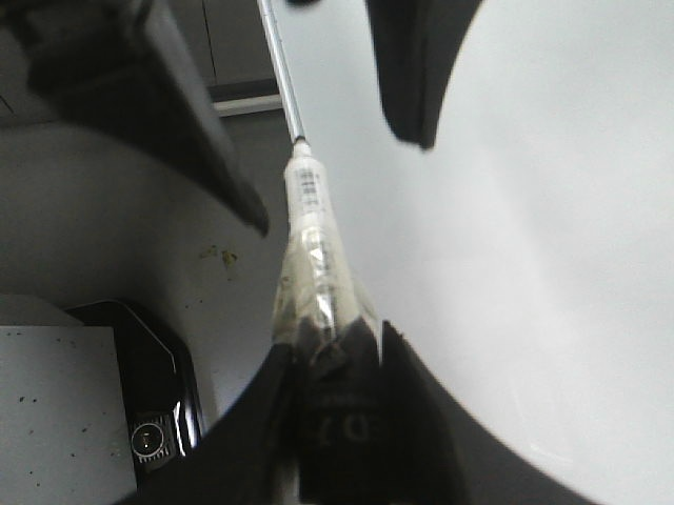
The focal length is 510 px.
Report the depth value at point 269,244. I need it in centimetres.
105.7 cm.
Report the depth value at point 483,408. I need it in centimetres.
31.0 cm.
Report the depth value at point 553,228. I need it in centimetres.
29.5 cm.
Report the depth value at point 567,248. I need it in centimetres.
29.0 cm.
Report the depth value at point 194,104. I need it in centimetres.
11.0 cm.
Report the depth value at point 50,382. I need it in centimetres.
61.9 cm.
